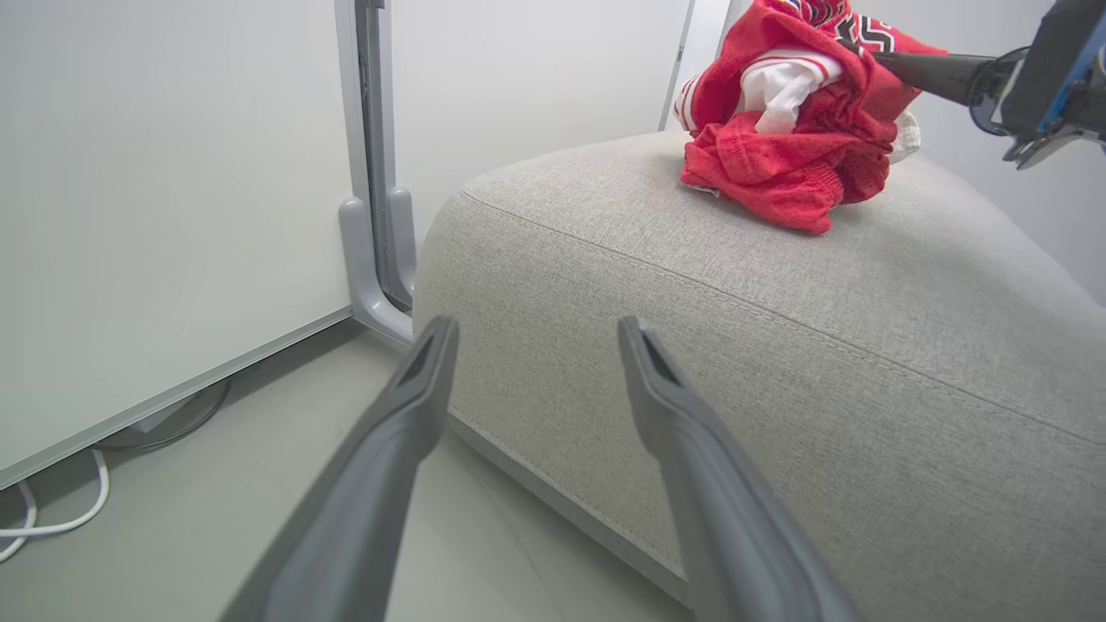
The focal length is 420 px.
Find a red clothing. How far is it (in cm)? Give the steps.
Pixel: (812, 169)
Edge pixels: (710, 66), (891, 148)
Size in pixels = sqrt((891 - 710)**2 + (148 - 66)**2) = 199 px
Physical size ~ 14.1 cm
Depth = focal length * physical size / size in pixels = 420 * 14.1 / 199 = 29.8 cm
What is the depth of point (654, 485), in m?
0.303
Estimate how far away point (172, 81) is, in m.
0.368
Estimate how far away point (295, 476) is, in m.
0.482
